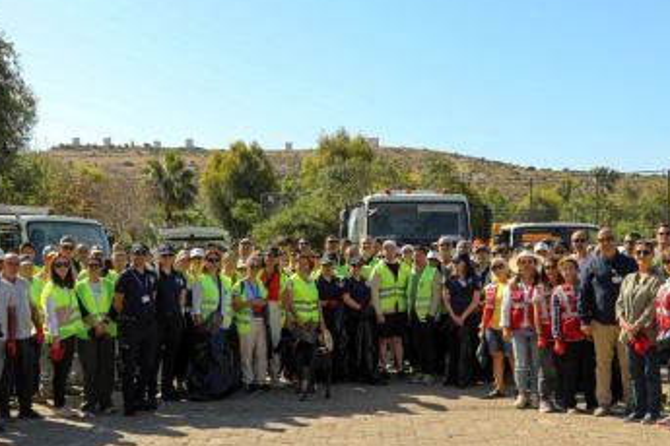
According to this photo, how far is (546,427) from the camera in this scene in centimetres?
939

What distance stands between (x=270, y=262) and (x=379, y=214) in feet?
15.9

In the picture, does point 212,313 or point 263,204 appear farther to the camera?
point 263,204

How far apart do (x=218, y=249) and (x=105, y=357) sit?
2.33 m

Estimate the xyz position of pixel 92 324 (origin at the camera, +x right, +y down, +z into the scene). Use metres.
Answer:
(-2.67, 1.12, 10.21)

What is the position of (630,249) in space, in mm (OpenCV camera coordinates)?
(3646, 333, 11691)

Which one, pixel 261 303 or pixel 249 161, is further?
pixel 249 161

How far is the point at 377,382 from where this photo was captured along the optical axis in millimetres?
12697

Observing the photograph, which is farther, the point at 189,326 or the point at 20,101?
the point at 20,101

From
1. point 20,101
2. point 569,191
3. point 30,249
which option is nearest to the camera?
point 30,249

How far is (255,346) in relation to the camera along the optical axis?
12.5 meters

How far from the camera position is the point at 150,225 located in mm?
53204

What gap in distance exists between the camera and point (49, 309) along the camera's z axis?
33.7ft

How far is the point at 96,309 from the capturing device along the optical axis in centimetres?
1022

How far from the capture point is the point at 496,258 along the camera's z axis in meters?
11.6

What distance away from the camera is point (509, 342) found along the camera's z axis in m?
11.4

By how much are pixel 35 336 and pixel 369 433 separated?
3970 mm

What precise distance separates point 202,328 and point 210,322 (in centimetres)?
12

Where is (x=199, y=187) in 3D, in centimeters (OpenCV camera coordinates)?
(-1103, -286, 7619)

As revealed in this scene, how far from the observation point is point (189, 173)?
233ft

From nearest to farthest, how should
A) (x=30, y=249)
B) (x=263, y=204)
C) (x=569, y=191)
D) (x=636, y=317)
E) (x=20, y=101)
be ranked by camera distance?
(x=636, y=317), (x=30, y=249), (x=20, y=101), (x=263, y=204), (x=569, y=191)

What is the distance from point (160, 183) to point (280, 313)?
57.9 meters

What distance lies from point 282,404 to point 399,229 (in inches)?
258
